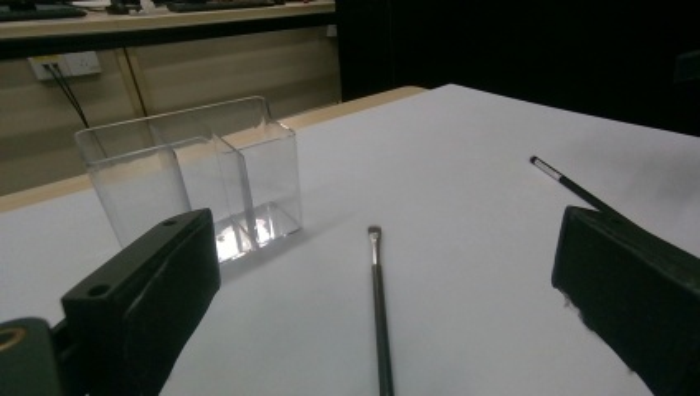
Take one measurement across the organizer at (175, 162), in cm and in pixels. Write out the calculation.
Real size ≈ 12.4 cm
Edge pixels: (102, 205), (297, 167)
Size in the image = √((297 − 102)² + (205 − 167)²) = 199 px
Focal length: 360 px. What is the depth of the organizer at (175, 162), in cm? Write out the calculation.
Depth = focal length × real size / size in the image = 360 × 12.4 / 199 = 22.4 cm
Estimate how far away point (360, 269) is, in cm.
26.3
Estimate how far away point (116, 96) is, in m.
1.276
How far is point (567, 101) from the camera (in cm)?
100.4
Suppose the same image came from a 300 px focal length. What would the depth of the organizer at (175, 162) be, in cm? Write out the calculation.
Depth = focal length × real size / size in the image = 300 × 12.4 / 199 = 18.7 cm
